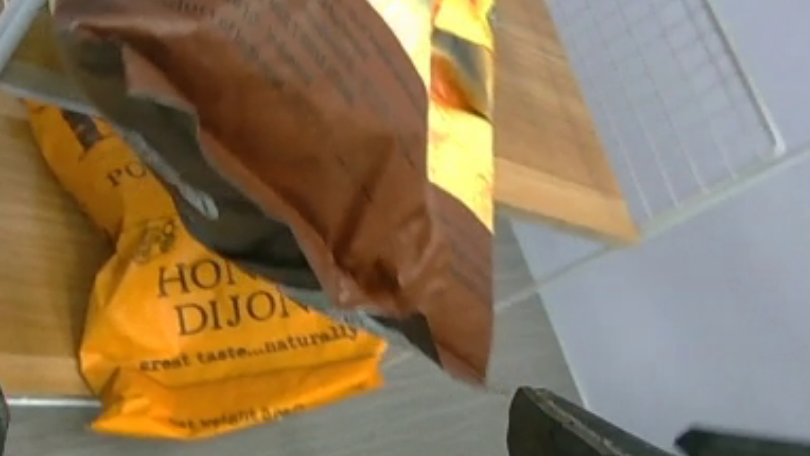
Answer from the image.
Range to the brown bag located at (283, 81), in metres?
Answer: 0.132 m.
Could you work out how far sideways the hand has to go to line up with the brown bag located at (283, 81), in metres?
Answer: Right: 0.003 m.
